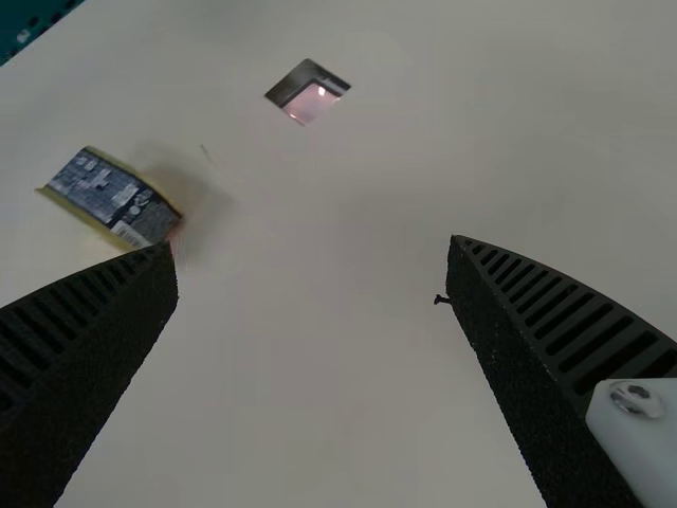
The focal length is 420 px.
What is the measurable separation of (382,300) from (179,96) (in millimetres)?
288

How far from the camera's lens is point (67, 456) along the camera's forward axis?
0.244 feet

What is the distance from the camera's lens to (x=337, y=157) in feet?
1.007

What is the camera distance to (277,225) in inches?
11.68

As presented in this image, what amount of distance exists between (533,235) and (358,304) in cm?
11.1

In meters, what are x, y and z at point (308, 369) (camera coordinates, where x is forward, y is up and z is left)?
(0.247, -0.069, 0.018)

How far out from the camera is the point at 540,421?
0.075 metres

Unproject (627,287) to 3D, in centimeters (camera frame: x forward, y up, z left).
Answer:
(21.5, -1.8, -15.1)

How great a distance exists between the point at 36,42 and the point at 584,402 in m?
0.690

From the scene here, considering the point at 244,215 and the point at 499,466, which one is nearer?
the point at 499,466

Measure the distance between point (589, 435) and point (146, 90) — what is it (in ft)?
1.514

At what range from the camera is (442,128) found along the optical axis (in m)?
0.291

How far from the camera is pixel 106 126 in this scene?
16.02 inches

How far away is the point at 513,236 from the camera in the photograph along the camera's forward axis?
0.244m

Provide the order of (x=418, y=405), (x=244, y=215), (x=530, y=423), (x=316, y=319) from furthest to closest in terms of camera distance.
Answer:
(x=244, y=215) > (x=316, y=319) > (x=418, y=405) > (x=530, y=423)

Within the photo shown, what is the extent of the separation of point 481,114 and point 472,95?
19 millimetres

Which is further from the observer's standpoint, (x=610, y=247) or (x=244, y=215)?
(x=244, y=215)

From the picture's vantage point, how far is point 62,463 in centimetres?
7.3

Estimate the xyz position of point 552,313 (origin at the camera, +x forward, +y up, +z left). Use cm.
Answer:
(8.2, -1.2, -4.2)

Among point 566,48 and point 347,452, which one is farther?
point 566,48

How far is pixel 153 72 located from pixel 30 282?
23.4cm

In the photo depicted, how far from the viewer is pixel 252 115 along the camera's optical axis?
35.2 centimetres

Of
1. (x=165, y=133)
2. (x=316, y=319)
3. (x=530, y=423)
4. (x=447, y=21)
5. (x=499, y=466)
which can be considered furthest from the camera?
(x=165, y=133)
